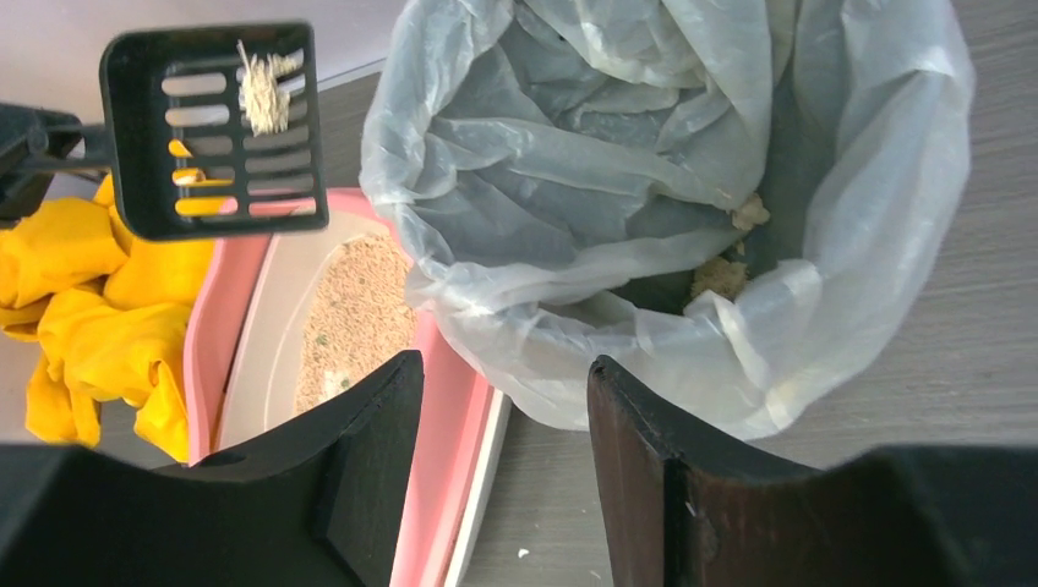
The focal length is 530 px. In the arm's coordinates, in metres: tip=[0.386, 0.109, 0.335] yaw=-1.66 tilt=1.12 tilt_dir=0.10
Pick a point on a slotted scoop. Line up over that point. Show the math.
Slotted scoop: pixel (170, 70)
Where the gripper would land: (570, 379)
Offset right in the picture ≈ -0.189 m
Offset up in the picture ≈ 0.157 m
Picture right, in the arm's axes = (cos(yaw), sin(yaw)) = (cos(-1.66), sin(-1.66)) = (-0.089, -0.996)
Picture up, in the arm's axes = (-sin(yaw), cos(yaw)) = (0.996, -0.089)
Move = offset right * picture right + offset up * picture up = -0.189 * (-0.089, -0.996) + 0.157 * (0.996, -0.089) = (0.173, 0.174) m
Goal = tip + move = (0.386, 0.109) + (0.173, 0.174) = (0.559, 0.283) m
Length of the move = sqrt(0.173^2 + 0.174^2) = 0.245 m
Lined up already (within 0.02 m)? 0.245 >= 0.02, so no
